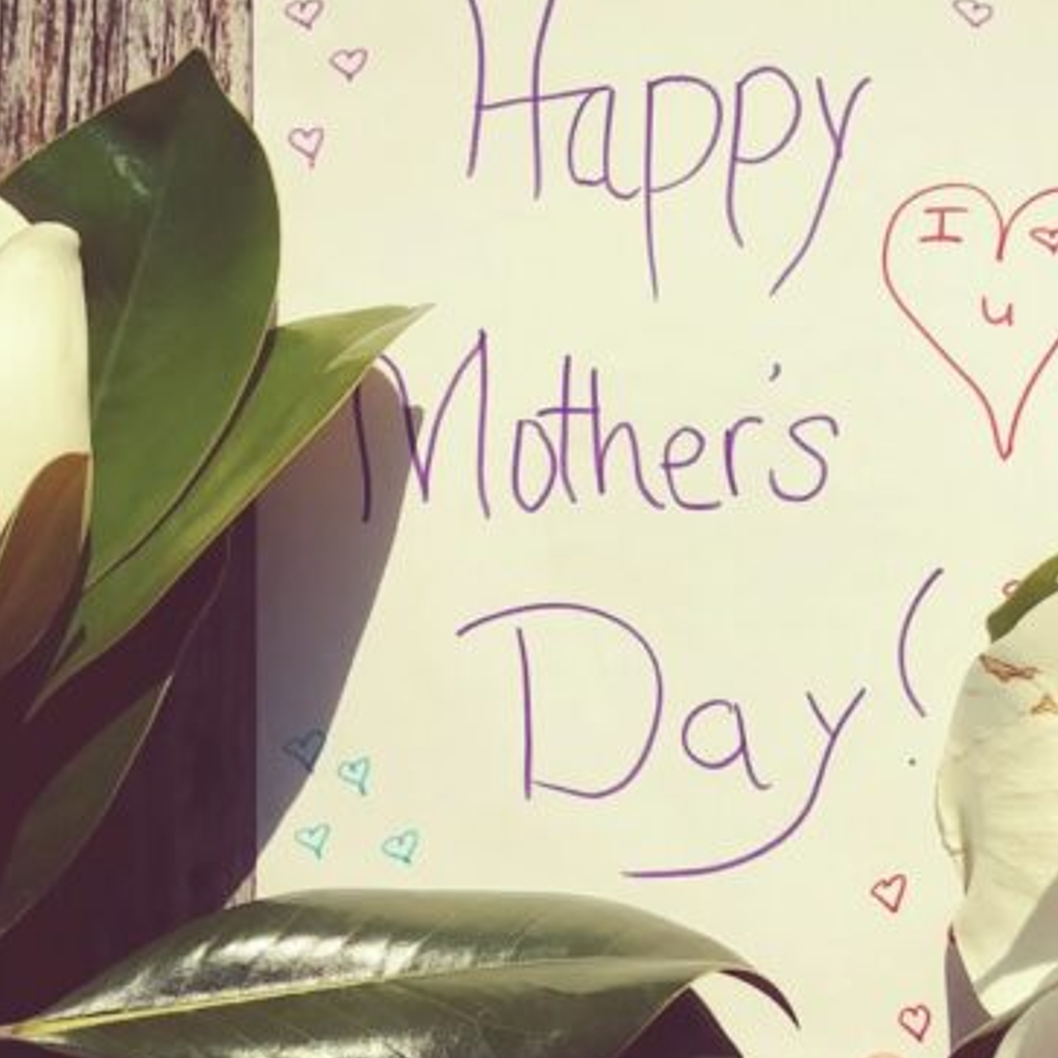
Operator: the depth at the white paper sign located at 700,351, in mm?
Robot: Roughly 703 millimeters from the viewpoint.
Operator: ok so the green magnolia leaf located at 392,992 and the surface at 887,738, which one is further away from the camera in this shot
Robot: I'd go with the surface at 887,738.
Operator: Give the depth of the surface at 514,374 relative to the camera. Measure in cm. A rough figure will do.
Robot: 70 centimeters or so.
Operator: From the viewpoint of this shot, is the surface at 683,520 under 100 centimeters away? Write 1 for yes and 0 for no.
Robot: 1
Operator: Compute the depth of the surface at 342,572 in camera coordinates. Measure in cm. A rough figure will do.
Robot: About 70 centimeters.
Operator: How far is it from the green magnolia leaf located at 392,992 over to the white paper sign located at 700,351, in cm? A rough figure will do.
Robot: Best guess: 20 centimeters.
